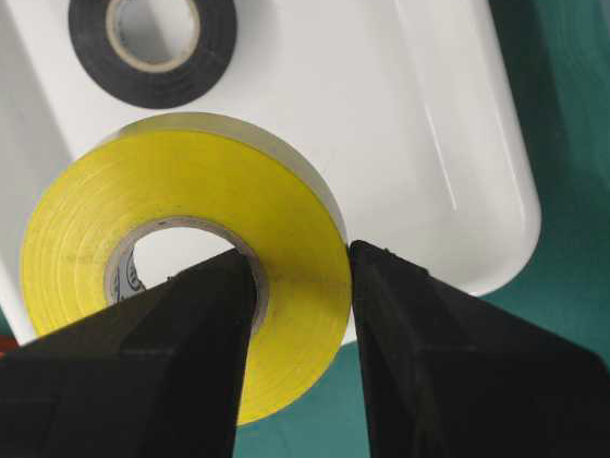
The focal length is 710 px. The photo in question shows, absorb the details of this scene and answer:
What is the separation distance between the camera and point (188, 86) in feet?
0.963

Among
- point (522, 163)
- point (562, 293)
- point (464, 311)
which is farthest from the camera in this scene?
point (562, 293)

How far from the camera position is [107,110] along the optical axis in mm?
311

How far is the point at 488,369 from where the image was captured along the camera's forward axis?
8.4 centimetres

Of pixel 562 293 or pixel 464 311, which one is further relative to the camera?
pixel 562 293

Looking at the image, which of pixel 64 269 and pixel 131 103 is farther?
pixel 131 103

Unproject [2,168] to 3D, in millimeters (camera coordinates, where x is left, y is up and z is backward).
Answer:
(126, 25, -295)

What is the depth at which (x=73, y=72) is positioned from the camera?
0.306 metres

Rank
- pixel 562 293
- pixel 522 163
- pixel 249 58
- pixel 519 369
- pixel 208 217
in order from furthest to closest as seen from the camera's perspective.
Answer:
pixel 562 293
pixel 249 58
pixel 522 163
pixel 208 217
pixel 519 369

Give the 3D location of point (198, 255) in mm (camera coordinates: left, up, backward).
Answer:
(49, -12, -330)

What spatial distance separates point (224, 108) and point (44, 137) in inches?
3.15

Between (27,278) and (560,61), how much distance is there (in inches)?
10.12

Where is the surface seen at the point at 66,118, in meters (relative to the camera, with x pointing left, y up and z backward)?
(0.104, 0.048, -0.310)

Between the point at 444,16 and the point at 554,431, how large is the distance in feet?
0.783

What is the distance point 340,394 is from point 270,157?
0.244m

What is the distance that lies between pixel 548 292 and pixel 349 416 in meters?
0.117

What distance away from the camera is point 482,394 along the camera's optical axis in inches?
3.14

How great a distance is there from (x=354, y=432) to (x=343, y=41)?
0.194 metres

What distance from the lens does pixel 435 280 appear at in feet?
0.398

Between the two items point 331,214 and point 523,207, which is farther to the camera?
point 523,207

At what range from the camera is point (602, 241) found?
341 mm

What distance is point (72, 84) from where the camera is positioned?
1.007 feet

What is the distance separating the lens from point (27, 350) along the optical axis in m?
0.090
